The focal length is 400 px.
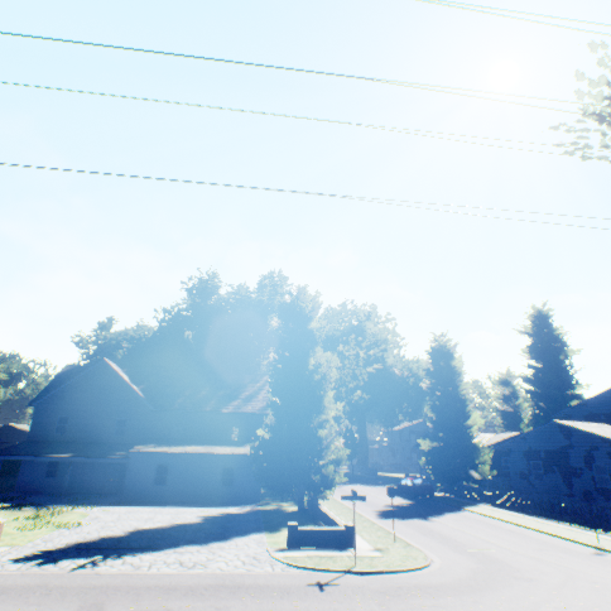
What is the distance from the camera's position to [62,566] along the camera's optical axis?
14.0 metres

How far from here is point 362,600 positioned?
1201cm

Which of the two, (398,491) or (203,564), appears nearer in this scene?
(203,564)

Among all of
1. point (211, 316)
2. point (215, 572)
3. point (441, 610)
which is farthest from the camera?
point (211, 316)

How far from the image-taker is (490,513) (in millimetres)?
29200

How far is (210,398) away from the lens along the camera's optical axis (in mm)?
39410

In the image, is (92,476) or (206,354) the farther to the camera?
(206,354)

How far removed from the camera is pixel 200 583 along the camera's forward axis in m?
12.8

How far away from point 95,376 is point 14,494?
34.2ft

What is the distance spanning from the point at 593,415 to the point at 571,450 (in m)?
11.0

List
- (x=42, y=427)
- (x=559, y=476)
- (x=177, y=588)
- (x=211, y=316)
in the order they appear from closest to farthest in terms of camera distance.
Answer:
(x=177, y=588) < (x=559, y=476) < (x=42, y=427) < (x=211, y=316)

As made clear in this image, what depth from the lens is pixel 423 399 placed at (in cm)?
6972

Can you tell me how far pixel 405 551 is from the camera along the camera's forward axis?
17.5 m

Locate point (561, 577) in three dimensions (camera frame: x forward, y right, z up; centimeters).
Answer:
(1485, 898, -962)

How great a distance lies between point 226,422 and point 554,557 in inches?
1056

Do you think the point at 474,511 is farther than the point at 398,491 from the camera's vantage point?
No

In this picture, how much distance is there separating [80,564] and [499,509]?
28.9 metres

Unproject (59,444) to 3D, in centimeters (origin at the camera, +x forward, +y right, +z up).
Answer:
(3378, -2055, -1171)

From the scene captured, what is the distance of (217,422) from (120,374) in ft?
32.9

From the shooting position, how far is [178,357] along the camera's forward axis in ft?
174

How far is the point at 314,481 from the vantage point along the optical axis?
2704 centimetres

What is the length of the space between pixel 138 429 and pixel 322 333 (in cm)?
1940

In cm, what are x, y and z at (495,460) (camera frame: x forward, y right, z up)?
(5397, 2459, -2022)
